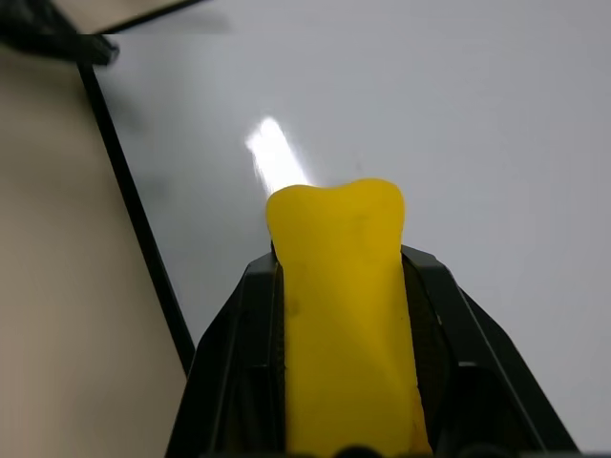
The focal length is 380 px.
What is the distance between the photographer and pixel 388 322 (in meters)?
0.079

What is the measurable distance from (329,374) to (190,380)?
2.7 cm

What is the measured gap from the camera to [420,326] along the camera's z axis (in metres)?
0.073

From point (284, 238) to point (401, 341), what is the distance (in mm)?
35

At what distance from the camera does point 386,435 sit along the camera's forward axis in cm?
6.9

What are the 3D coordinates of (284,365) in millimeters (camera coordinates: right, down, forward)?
(-3, 27, 75)

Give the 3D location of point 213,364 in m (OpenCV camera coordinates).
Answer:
(-0.014, 0.022, 0.062)

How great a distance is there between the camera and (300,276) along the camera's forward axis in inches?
3.35

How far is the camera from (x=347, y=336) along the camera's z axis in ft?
0.255

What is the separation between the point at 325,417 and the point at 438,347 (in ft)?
0.082

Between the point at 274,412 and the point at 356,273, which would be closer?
the point at 274,412

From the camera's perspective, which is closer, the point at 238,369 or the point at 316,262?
the point at 238,369

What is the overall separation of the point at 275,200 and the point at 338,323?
35 millimetres

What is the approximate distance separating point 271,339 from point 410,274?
0.036 m

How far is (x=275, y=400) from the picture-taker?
2.39 inches

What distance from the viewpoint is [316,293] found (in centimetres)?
8.3

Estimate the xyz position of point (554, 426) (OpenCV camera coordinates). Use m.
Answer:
(0.038, 0.030, 0.055)

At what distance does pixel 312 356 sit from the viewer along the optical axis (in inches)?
2.99

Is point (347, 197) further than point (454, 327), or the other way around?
point (347, 197)

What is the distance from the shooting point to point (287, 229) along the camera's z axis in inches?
3.61

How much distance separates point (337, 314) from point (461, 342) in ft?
0.085
